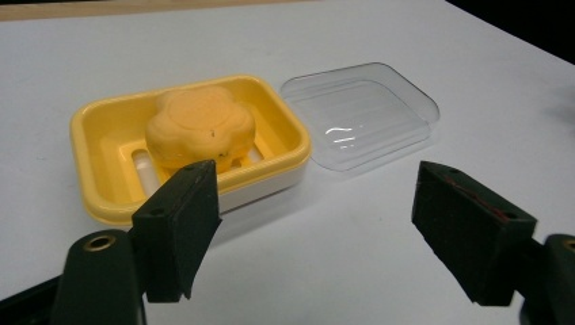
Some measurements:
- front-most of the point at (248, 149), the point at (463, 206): point at (463, 206)
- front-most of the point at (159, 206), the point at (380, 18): point at (159, 206)
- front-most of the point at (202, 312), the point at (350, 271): point at (202, 312)
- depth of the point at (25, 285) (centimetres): 14.2
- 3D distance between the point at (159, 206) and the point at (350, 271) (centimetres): 13.4
